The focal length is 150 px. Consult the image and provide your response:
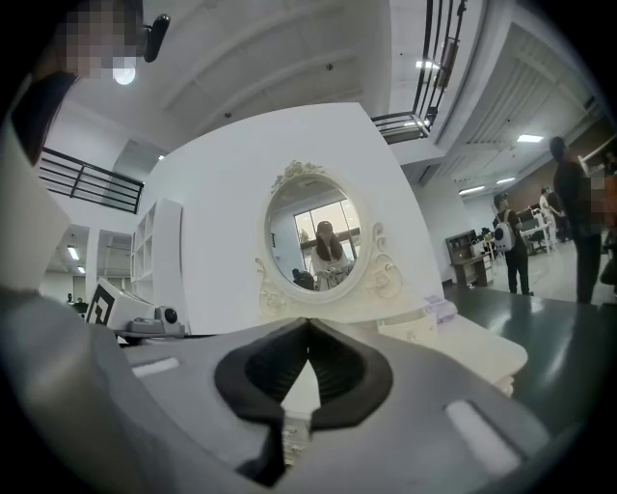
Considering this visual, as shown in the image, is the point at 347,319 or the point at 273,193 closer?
the point at 347,319

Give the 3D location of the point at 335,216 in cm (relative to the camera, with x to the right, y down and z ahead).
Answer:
(12.8, -15.0, 68.0)

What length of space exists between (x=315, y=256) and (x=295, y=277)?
0.14 metres

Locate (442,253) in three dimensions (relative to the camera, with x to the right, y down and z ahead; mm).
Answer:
(3192, 130, 2779)

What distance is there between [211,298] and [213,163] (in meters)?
1.11

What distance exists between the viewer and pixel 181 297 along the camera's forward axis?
3.123 ft

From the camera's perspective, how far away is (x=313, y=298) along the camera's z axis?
2.009 ft

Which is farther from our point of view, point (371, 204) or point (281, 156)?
point (281, 156)

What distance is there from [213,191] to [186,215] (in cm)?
39.4

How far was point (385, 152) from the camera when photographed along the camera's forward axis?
0.63 m

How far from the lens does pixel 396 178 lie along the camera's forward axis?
605 millimetres

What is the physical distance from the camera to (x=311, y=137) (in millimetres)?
758

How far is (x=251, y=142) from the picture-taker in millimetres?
918

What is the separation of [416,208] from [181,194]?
6.267 ft

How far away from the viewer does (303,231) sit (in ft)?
2.40

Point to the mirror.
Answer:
[323,241]

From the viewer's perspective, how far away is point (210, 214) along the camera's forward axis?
0.93m

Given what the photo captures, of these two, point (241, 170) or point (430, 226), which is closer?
point (241, 170)
